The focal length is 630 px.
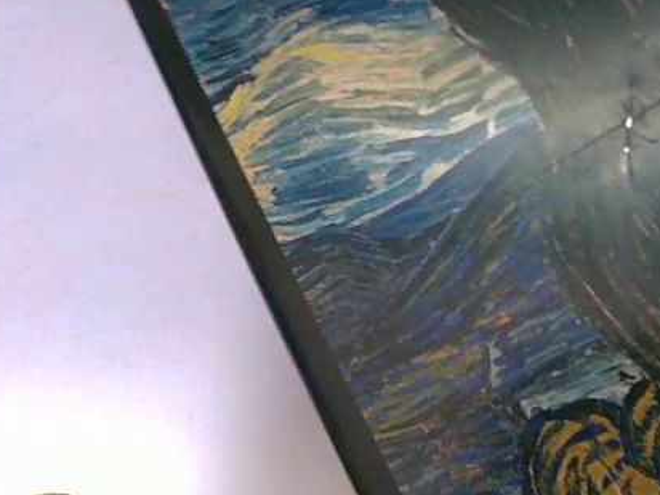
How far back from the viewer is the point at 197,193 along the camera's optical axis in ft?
0.64

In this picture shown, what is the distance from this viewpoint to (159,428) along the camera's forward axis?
0.18 meters

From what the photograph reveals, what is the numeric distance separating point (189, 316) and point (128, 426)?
0.118ft

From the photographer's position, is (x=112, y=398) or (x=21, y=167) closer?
(x=112, y=398)

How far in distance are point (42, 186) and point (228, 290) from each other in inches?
3.26

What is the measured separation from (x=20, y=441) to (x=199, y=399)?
63mm

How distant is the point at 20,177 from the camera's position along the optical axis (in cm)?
22.5

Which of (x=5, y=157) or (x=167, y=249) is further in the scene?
(x=5, y=157)

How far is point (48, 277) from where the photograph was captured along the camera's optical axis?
0.682 feet

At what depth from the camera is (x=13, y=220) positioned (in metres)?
0.22

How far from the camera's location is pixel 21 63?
240 millimetres

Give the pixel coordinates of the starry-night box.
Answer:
(550,309)

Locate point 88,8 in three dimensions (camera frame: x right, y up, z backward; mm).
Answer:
(-84, 83, -235)

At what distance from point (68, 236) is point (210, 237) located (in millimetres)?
53

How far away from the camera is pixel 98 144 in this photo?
215 mm

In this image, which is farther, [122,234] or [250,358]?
[122,234]

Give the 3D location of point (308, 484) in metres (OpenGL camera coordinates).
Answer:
(-0.005, -0.060, -0.158)

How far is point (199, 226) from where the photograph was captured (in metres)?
0.19
